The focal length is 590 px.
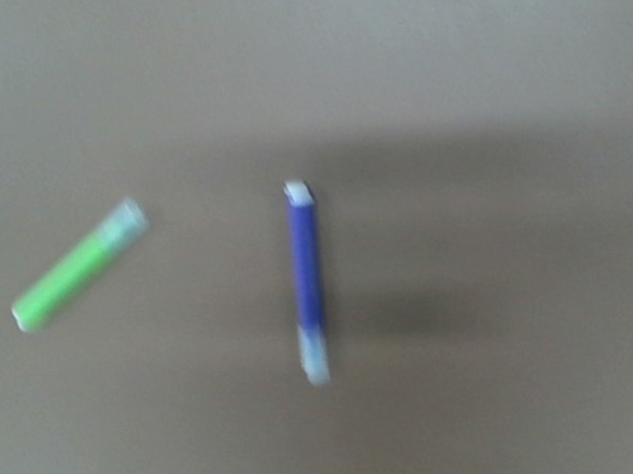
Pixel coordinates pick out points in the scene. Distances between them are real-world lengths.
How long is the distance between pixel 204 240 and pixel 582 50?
0.811ft

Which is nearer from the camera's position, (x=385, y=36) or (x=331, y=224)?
(x=385, y=36)

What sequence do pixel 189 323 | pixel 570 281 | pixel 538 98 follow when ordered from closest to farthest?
pixel 538 98
pixel 570 281
pixel 189 323

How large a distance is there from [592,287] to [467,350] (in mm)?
87

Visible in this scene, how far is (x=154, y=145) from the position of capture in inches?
14.64

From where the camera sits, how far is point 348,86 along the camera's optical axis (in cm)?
33.9

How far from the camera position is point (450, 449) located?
1.301 ft

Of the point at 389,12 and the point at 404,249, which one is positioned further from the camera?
the point at 404,249

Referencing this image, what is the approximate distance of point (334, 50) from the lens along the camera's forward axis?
1.096ft

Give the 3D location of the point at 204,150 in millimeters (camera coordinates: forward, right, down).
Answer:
(366, -67, -52)

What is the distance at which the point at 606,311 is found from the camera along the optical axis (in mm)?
347

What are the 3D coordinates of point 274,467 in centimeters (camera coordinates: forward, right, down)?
(43.0, -3.2, 17.4)

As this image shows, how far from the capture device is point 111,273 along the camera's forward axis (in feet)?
1.33

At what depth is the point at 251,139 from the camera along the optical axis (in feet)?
1.18

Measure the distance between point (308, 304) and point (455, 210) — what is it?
0.11 m

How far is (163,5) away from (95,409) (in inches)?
11.47

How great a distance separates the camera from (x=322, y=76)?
340 mm

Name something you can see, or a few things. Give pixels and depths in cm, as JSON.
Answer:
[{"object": "green pen", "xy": [79, 266], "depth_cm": 40.8}, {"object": "purple pen", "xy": [305, 278], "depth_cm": 37.2}]
